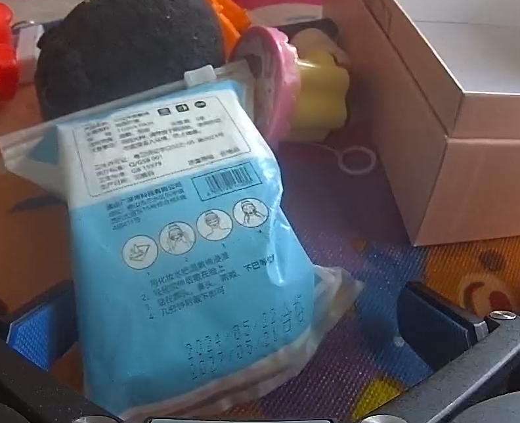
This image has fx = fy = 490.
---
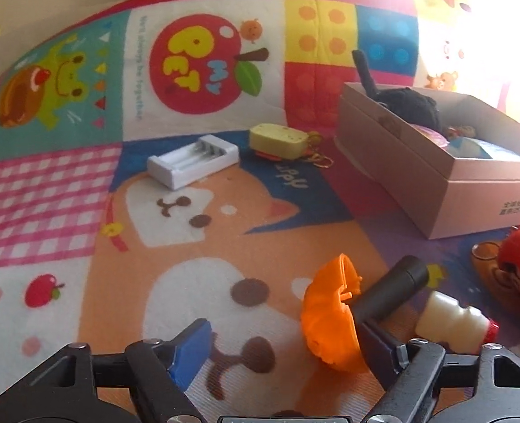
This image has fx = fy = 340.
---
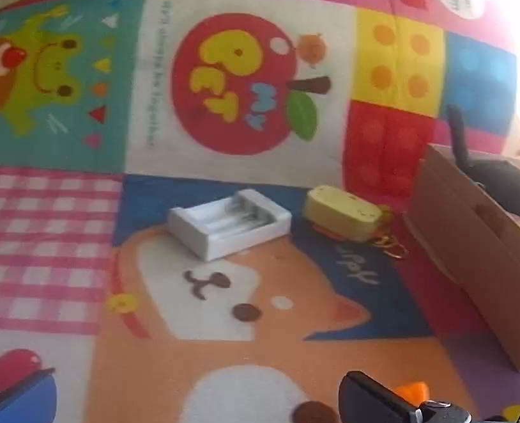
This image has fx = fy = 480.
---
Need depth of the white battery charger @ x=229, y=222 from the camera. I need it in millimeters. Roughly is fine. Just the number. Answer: 339
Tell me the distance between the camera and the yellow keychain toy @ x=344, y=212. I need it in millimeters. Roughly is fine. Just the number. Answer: 336
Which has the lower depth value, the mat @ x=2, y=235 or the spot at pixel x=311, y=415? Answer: spot at pixel x=311, y=415
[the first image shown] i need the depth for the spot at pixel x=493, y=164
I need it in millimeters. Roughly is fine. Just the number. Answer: 155
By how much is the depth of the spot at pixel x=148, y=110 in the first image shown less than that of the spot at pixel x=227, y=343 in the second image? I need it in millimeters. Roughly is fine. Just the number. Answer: 22
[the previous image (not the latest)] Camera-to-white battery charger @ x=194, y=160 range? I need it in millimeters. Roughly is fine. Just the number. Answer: 318
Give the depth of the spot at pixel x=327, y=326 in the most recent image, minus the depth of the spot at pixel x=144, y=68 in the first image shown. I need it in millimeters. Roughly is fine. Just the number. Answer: 85
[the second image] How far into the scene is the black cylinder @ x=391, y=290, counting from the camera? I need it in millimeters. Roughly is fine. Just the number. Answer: 169
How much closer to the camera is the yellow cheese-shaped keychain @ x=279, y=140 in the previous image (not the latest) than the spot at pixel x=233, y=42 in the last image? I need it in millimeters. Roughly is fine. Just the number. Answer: 103
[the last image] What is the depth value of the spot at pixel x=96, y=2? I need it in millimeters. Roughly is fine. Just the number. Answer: 405
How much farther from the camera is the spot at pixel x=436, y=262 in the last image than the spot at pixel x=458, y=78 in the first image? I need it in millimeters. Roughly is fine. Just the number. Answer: 80
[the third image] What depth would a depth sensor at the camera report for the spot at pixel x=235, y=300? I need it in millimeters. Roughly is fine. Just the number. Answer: 276
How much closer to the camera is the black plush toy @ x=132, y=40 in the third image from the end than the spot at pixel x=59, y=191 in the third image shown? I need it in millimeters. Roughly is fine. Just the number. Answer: 181
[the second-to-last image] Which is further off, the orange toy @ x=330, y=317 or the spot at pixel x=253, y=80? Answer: spot at pixel x=253, y=80
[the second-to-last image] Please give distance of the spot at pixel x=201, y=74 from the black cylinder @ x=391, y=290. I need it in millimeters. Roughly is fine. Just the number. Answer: 332
